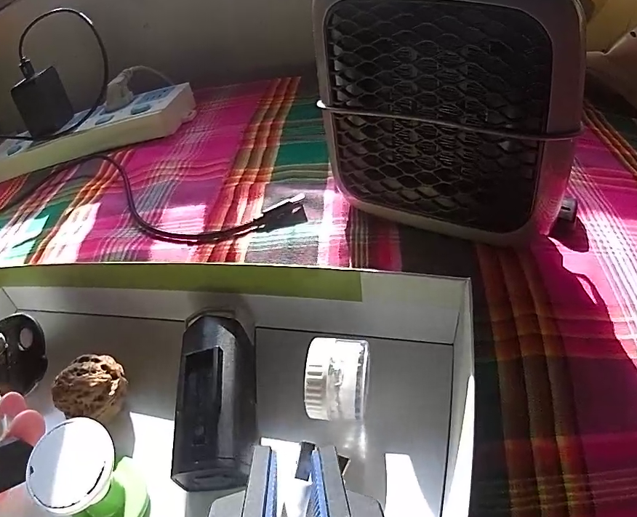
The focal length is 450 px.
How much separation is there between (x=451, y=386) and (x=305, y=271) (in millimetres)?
67

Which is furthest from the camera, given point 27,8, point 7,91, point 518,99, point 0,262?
point 7,91

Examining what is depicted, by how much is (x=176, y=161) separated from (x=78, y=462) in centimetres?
25.1

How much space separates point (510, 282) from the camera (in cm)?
18.9

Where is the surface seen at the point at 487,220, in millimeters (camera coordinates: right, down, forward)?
(75, -19, 189)

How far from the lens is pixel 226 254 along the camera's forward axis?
0.734 feet

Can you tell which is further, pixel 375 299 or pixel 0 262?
pixel 0 262

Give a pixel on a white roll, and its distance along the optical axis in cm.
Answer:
(336, 379), 13.1 cm

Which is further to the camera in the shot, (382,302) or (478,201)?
(478,201)

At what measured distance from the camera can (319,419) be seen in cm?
14.8

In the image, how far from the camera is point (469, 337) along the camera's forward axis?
5.03 inches

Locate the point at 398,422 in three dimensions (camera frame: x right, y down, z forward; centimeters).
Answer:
(2.8, 5.5, 14.3)

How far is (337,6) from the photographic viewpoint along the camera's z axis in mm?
165

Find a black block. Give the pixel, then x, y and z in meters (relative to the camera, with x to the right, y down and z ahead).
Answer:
[212, 412], at (-0.033, 0.048, 0.132)

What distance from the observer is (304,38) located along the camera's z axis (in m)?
0.465

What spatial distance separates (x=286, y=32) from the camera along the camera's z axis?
46.3 cm

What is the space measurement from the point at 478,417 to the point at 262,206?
0.543 feet

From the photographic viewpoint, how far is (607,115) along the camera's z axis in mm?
339

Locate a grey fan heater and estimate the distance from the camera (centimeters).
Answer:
[445,99], 16.7 centimeters

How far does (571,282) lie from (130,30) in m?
0.532
